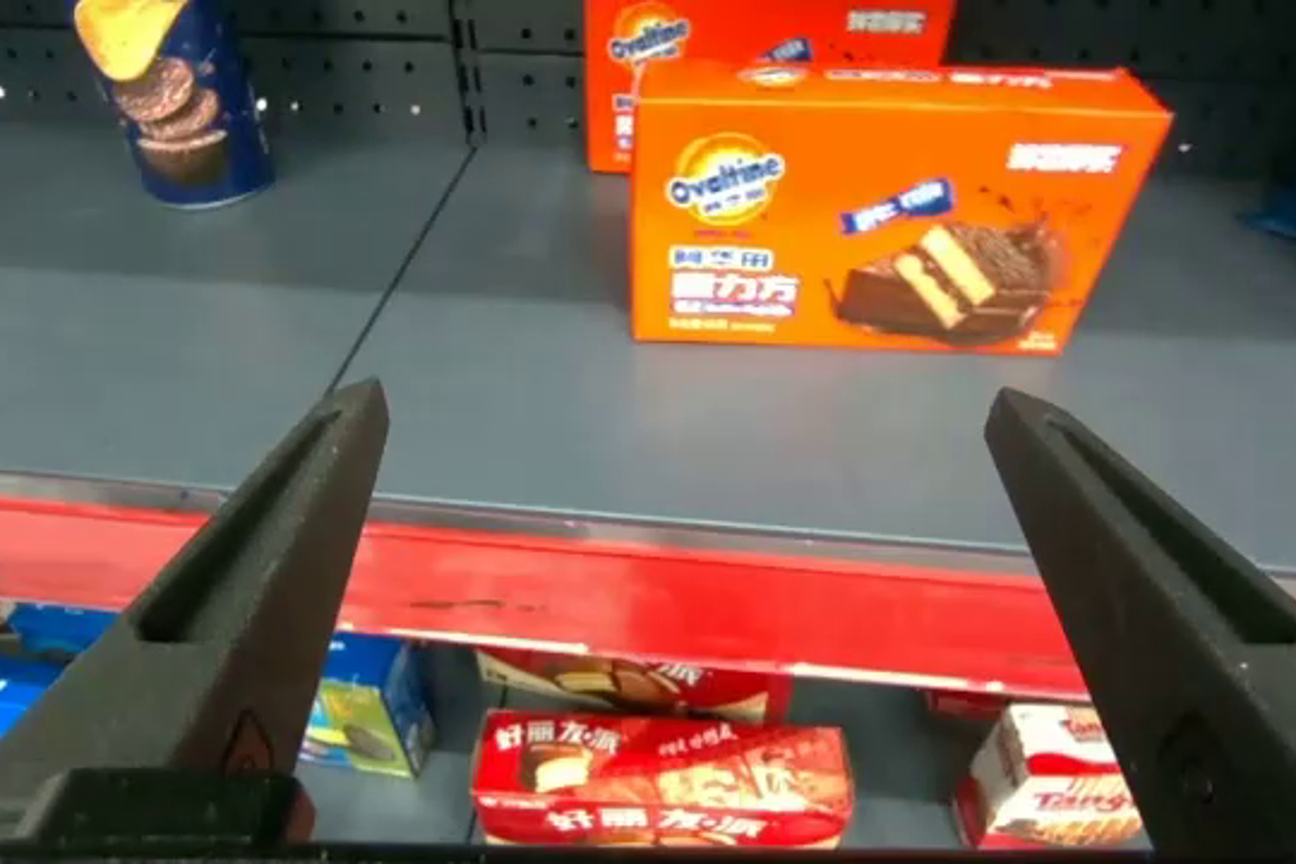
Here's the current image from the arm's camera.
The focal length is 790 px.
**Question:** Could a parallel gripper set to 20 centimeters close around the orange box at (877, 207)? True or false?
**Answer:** True.

